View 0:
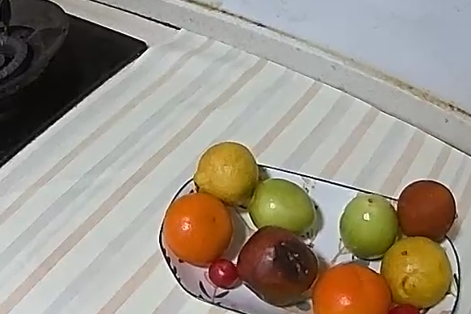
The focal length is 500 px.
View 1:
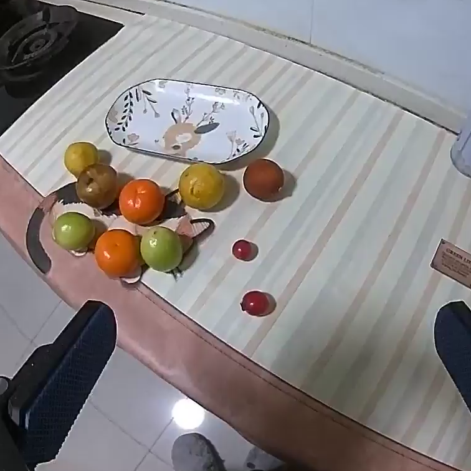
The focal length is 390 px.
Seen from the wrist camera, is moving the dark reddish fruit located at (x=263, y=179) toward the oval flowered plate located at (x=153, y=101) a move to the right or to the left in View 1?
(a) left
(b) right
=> (a) left
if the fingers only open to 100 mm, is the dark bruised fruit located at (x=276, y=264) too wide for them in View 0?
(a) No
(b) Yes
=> (a) No
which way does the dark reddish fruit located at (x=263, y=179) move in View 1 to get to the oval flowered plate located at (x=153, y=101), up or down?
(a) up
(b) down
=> (a) up
